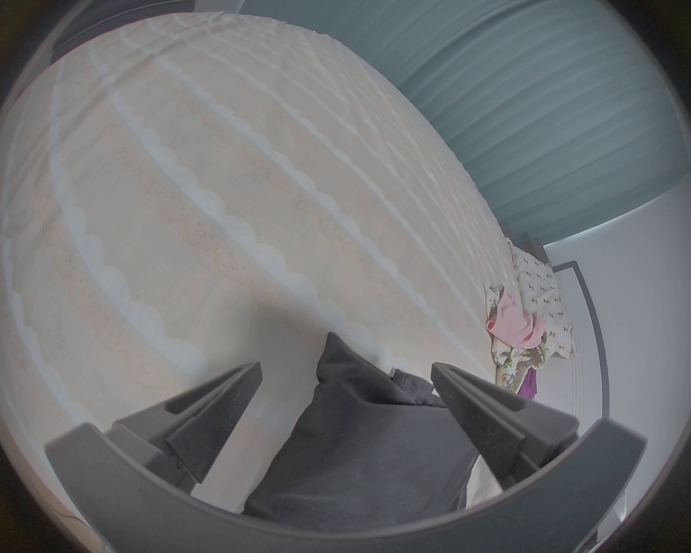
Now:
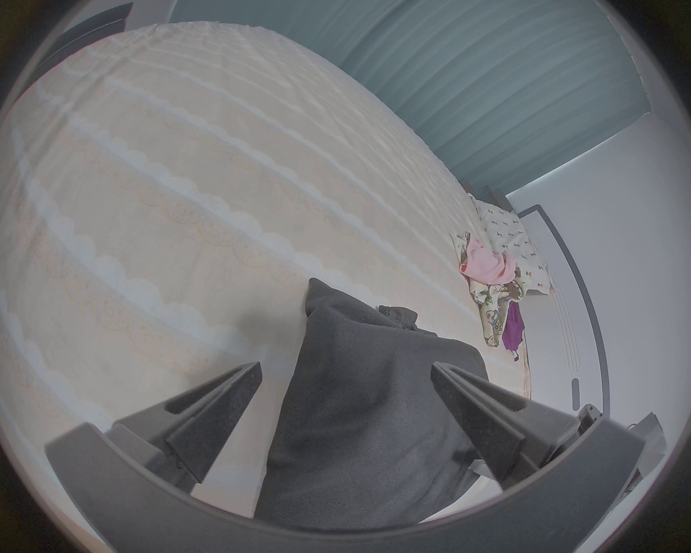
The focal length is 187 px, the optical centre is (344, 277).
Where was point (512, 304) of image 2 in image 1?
[530, 370]
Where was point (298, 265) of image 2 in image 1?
[319, 314]
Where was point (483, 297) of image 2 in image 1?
[503, 359]
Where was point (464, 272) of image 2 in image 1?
[490, 330]
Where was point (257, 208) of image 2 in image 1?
[286, 242]
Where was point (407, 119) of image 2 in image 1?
[457, 152]
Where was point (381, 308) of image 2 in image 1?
[397, 373]
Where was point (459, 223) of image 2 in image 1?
[494, 272]
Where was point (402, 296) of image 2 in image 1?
[422, 357]
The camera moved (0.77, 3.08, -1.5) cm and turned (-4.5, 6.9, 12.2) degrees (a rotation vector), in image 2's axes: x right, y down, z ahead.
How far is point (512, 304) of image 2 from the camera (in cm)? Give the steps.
In image 1: (530, 370)
Lens distortion: too large to triangulate
Depth by eye ~ 46.2 cm
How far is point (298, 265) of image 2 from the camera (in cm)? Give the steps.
In image 1: (319, 314)
Lens distortion: small
Corrected for the turn = (319, 314) rotated by (4.5, -6.9, -12.2) degrees = (303, 307)
Disparity in y = 307 - 265 = 42 px
Pixels from centre = 307 - 277 = 30 px
Depth = (focal length * move down - pixels from centre * move ahead) / disparity = (187 * 3.08 - 30 * (-1.5)) / 42 = (575.96 - (-45)) / 42 = 620.96 / 42 = 14.8 cm
